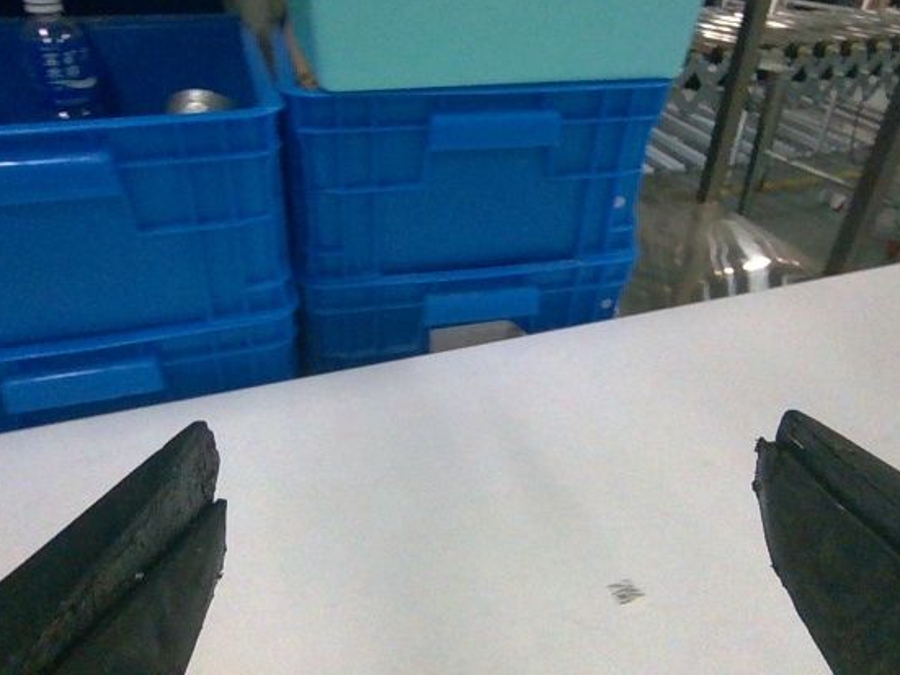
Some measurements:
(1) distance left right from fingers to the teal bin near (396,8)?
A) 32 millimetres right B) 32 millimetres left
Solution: B)
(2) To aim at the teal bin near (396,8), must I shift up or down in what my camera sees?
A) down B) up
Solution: B)
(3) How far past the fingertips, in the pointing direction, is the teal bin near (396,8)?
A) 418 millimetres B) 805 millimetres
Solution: A)
